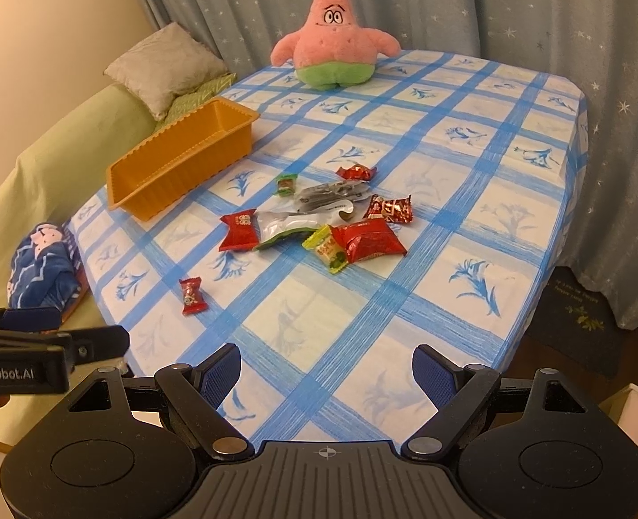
Operator: For this image, determine the depth of the spot at pixel x=81, y=409. Answer in cm.
Robot: 6.3
Operator: how far between the spot at pixel x=154, y=124 and the spot at pixel x=510, y=137
Answer in cm.
Robot: 148.6
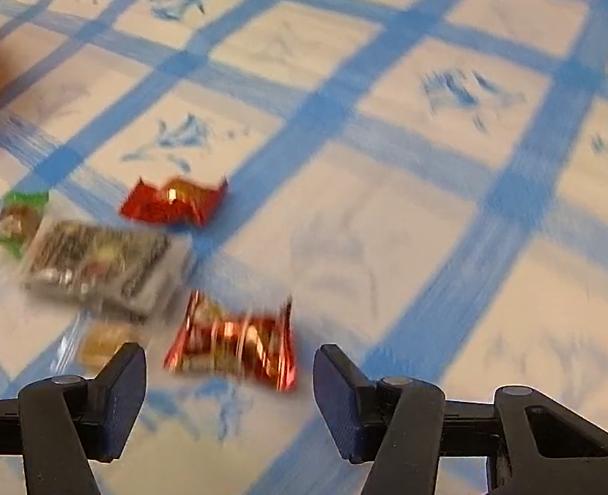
Operator: For this image, determine the depth of the spot at pixel x=271, y=39. Answer in cm.
Robot: 35.3
Operator: how far between the spot at pixel x=410, y=28 and the spot at pixel x=297, y=378
Answer in cm.
Robot: 24.8
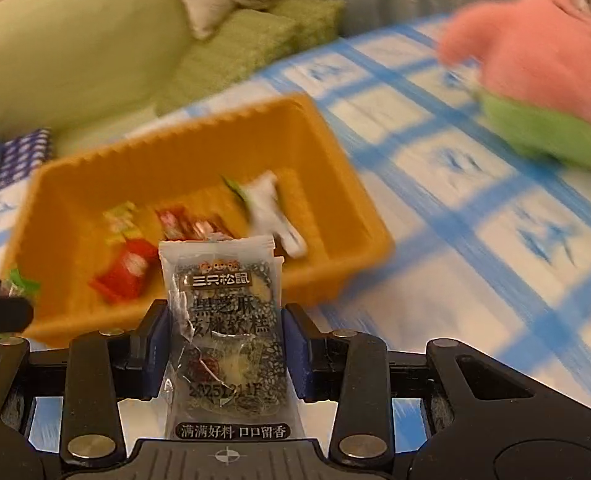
Operator: For this image, determine the depth of the spot at pixel x=96, y=78. Answer in cm.
Robot: 118.0
Operator: how far between the spot at pixel x=224, y=359 and the spot at pixel x=408, y=271
Answer in cm.
Robot: 23.3
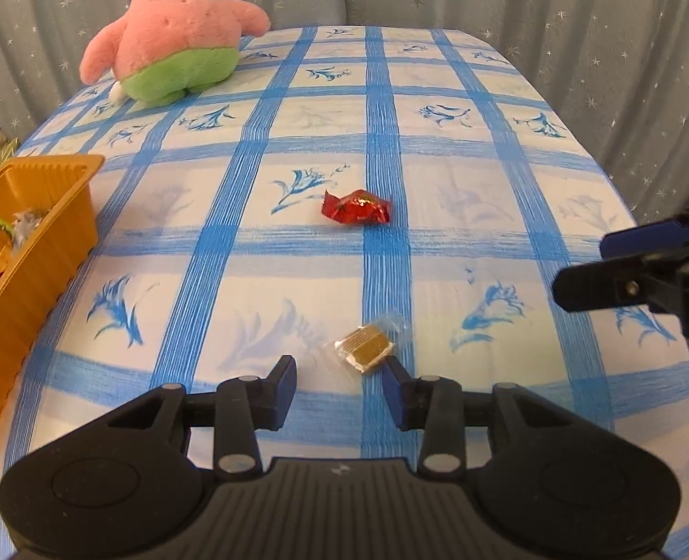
Operator: For this image, determine the depth of the spot at pixel x=532, y=233. Answer in cm.
Robot: 22.6
Operator: how far between the spot at pixel x=327, y=103 and the spot at pixel x=532, y=233
Answer in cm.
Robot: 24.2
